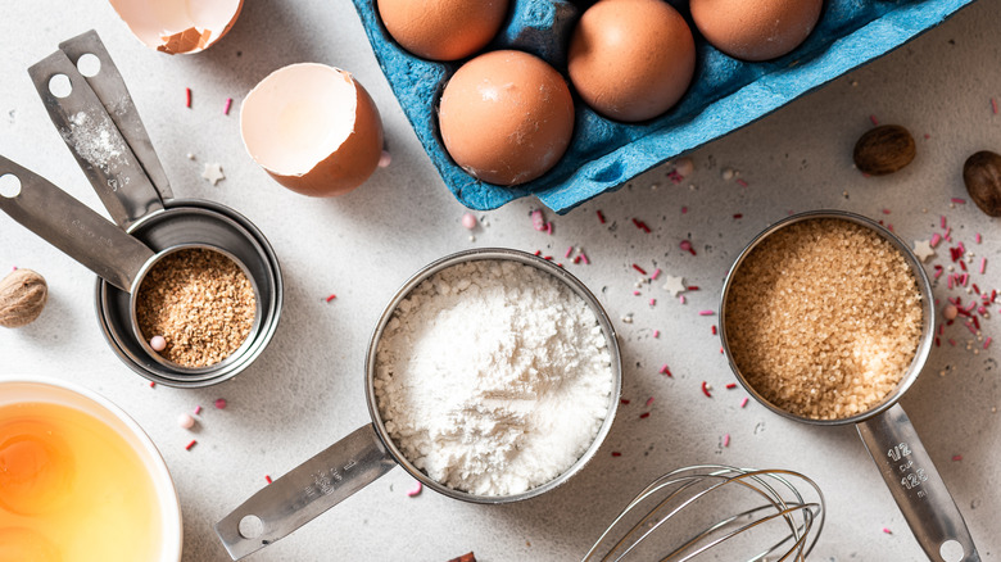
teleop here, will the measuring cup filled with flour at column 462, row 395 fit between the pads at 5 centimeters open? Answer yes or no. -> no
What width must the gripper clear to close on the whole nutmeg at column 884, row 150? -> about 1.7 centimeters
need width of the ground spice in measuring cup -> about 4.2 centimeters
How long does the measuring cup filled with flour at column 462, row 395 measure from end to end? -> about 15.1 centimeters
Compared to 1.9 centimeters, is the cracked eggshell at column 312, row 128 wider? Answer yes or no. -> yes
